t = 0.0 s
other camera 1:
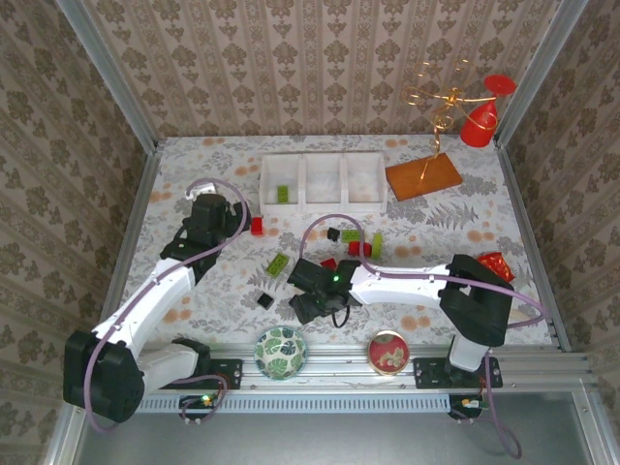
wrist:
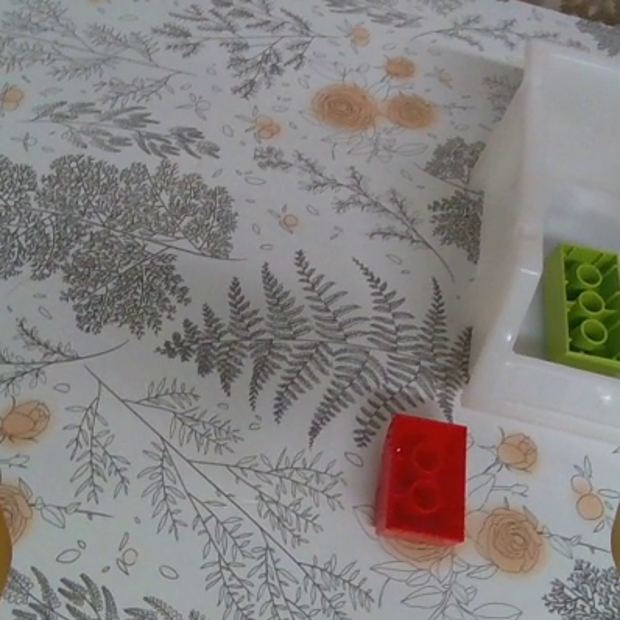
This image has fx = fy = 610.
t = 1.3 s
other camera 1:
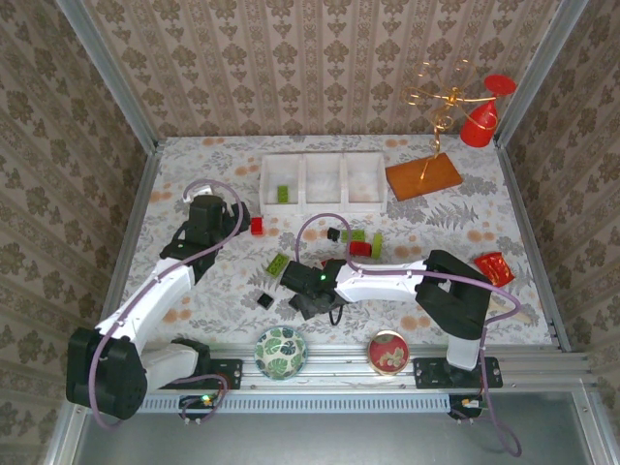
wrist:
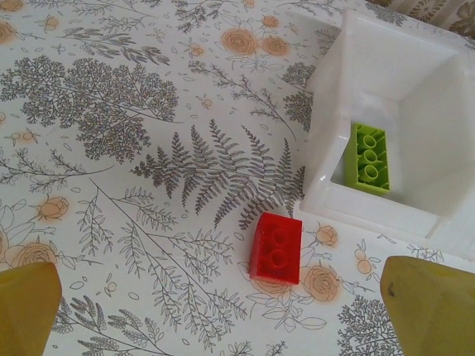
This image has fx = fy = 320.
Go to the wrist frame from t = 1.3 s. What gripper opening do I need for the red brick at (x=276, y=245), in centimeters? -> 3.6
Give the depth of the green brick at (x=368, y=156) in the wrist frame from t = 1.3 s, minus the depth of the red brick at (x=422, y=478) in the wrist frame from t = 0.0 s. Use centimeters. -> 4.7
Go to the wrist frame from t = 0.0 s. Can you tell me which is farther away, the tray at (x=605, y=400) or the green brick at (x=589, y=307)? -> green brick
